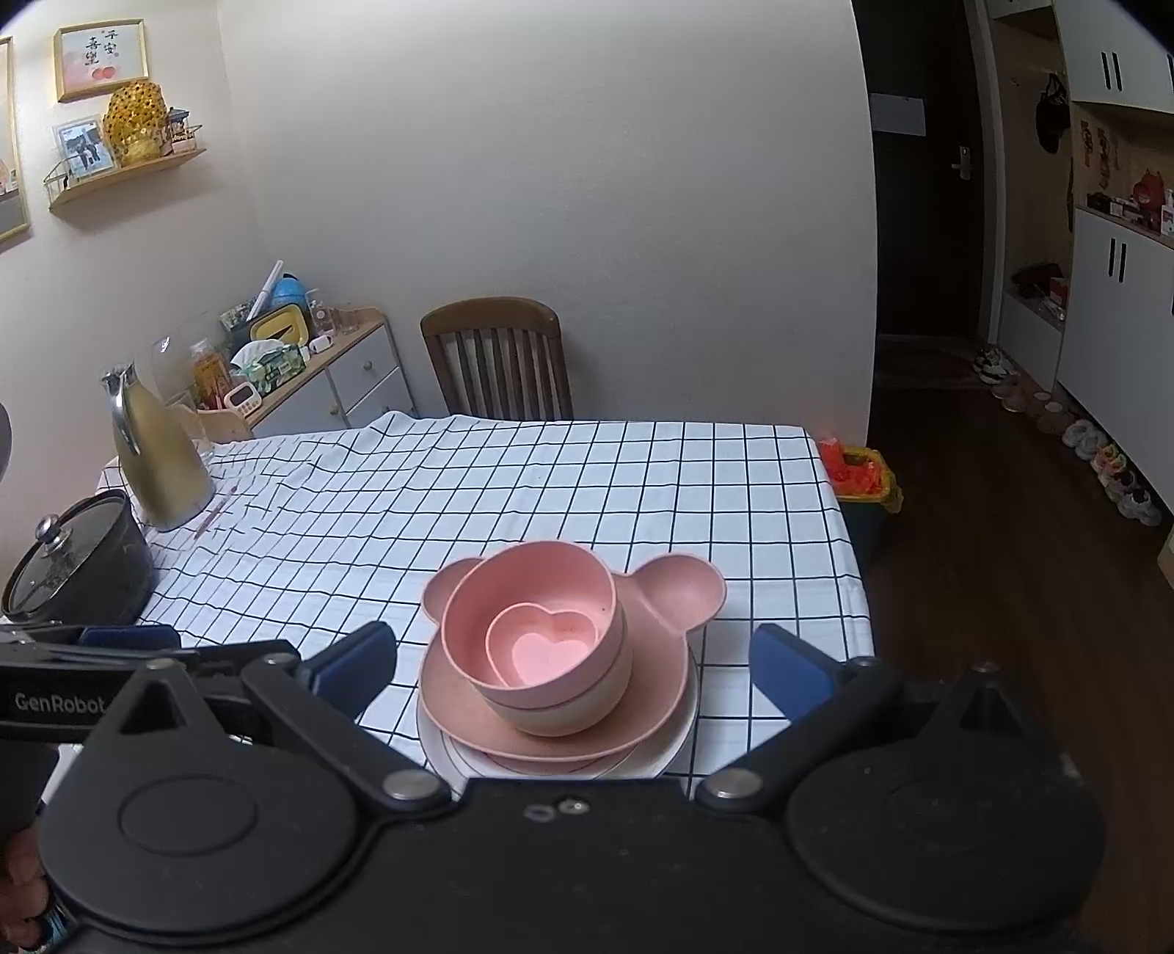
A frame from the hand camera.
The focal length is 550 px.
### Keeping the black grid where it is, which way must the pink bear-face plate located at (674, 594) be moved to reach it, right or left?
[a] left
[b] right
[a]

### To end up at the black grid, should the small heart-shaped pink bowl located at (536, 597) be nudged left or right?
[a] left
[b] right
[a]

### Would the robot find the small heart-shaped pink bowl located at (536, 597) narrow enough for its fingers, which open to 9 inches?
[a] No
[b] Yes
[b]

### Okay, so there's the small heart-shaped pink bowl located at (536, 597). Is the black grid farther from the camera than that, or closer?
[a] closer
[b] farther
[b]

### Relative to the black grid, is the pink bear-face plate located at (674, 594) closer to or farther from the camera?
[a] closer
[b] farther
[a]

